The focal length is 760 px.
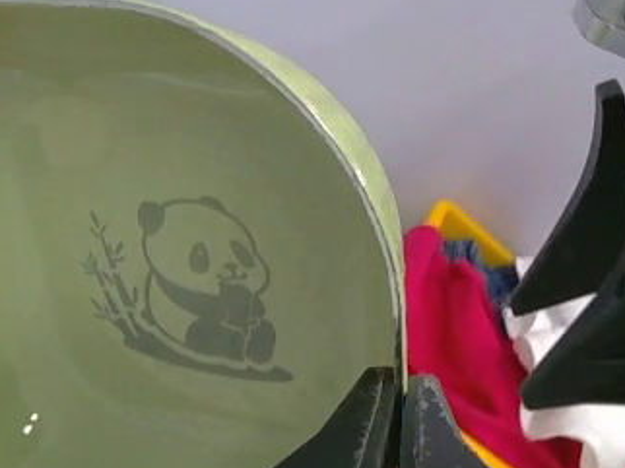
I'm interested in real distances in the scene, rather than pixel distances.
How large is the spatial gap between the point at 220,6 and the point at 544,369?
48.0 cm

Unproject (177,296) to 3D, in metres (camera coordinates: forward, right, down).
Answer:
(0.183, -0.030, 0.014)

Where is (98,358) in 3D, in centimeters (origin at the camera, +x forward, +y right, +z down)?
(19.8, -5.2, 3.1)

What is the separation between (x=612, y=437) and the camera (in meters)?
0.475

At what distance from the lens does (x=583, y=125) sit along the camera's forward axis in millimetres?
607

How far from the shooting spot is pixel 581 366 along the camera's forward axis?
0.296 metres

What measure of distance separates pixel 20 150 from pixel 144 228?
33mm

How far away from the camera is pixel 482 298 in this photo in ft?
1.919

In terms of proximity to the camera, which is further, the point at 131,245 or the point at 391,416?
the point at 131,245

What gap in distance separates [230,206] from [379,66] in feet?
1.657

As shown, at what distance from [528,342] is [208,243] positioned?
0.394 metres

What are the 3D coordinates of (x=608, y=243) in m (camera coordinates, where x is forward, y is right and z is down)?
(0.344, 0.141, 0.004)

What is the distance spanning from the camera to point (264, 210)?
164mm

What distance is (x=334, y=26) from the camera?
0.646m

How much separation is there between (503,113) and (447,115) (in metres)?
0.049

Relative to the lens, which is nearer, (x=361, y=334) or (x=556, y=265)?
(x=361, y=334)

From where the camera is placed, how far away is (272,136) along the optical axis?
0.511 ft

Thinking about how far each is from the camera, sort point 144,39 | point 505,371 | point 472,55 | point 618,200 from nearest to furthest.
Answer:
point 144,39
point 618,200
point 505,371
point 472,55

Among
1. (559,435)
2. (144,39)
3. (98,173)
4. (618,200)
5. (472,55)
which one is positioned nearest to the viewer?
(144,39)

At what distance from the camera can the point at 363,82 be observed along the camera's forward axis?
66.1 centimetres

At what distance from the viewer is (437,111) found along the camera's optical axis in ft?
2.131

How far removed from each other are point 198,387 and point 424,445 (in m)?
0.098

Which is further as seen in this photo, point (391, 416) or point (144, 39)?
point (144, 39)
